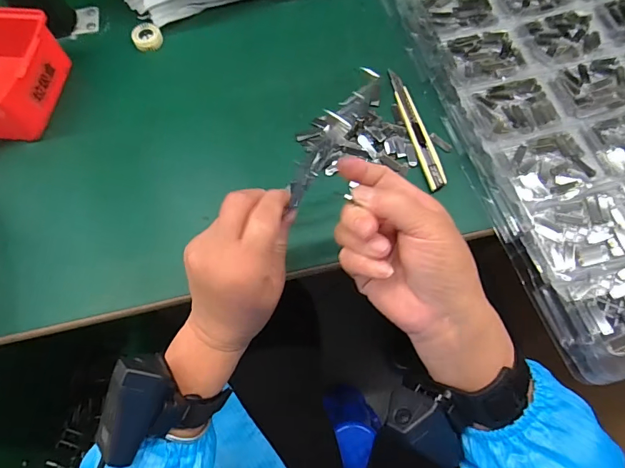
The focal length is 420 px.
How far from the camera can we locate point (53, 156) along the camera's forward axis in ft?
1.455

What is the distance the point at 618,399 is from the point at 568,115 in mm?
691

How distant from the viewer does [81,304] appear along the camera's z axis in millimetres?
380

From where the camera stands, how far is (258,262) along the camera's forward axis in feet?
0.913

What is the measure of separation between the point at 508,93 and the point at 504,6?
0.120 metres

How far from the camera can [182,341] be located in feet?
1.064

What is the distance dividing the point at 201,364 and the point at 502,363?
212 millimetres

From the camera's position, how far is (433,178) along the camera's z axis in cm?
41.7

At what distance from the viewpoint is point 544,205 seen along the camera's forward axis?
0.385 meters

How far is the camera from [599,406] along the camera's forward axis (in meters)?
0.865

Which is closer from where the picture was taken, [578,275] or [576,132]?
[578,275]

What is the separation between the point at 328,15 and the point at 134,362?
438 millimetres

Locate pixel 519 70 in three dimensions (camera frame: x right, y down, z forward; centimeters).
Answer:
(22.1, -17.5, 44.7)

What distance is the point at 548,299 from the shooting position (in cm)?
36.2

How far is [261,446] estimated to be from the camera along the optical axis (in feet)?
1.552

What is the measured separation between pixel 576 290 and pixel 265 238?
10.84 inches

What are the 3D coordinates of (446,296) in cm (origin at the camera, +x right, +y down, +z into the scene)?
(8.3, 3.9, 26.0)

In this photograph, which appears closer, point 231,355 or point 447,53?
point 231,355

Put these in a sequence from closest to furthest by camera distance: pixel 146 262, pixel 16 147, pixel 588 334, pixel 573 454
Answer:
pixel 573 454 → pixel 588 334 → pixel 146 262 → pixel 16 147

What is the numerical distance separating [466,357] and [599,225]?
0.713ft

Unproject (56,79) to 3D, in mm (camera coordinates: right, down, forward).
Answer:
(-280, -169, 458)

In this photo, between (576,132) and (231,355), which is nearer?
(231,355)

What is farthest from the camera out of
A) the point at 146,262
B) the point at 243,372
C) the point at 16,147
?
the point at 243,372
